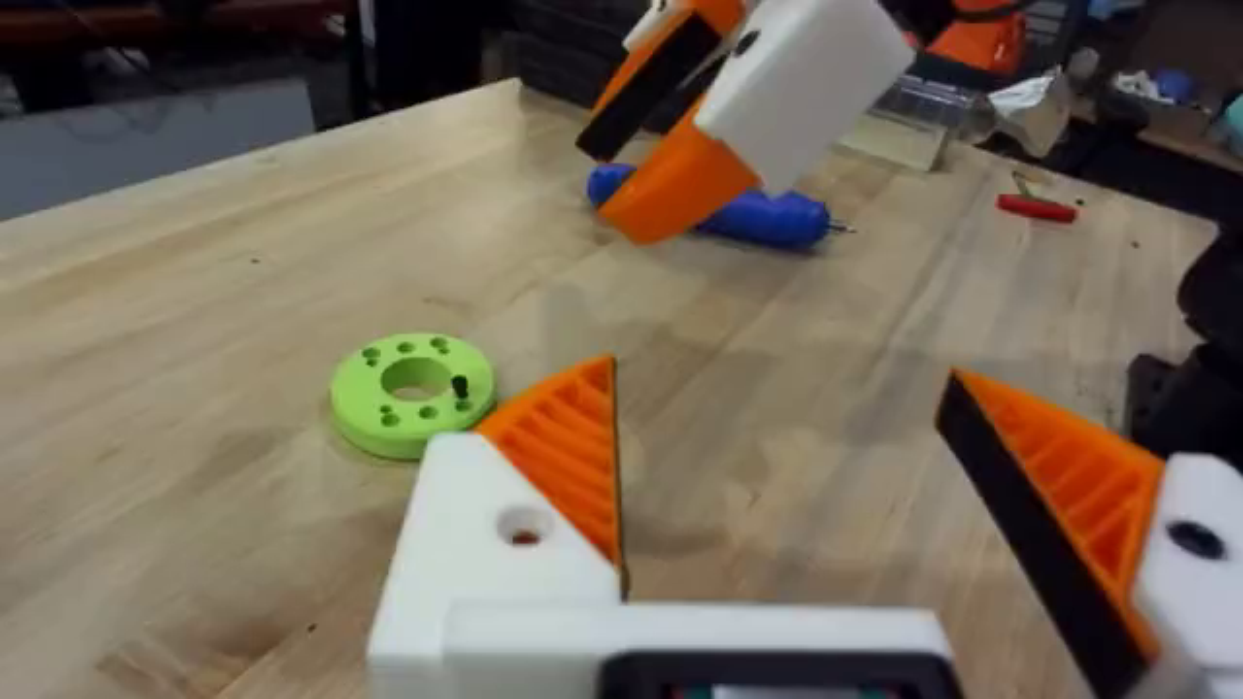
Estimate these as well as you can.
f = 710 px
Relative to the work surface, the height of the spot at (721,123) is 0.22 m.
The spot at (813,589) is 0.00 m above the work surface.
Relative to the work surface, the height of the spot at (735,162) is 0.21 m.
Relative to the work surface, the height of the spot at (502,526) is 0.21 m.
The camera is 0.28 m above the work surface.
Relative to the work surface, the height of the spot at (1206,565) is 0.22 m.
